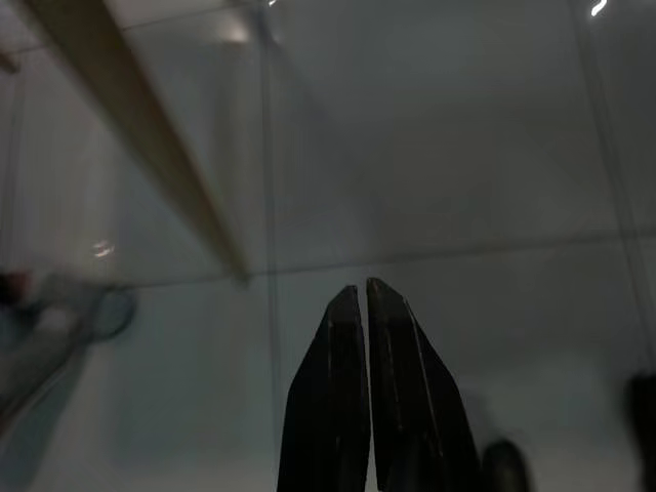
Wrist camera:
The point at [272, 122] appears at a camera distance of 33.2 in.
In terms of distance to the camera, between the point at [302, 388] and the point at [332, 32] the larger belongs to the point at [332, 32].
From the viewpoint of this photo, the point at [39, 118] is 37.6 in away.
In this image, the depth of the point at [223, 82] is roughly 34.4 in.
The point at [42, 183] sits 36.2 in from the camera.
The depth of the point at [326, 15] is 34.6 in.
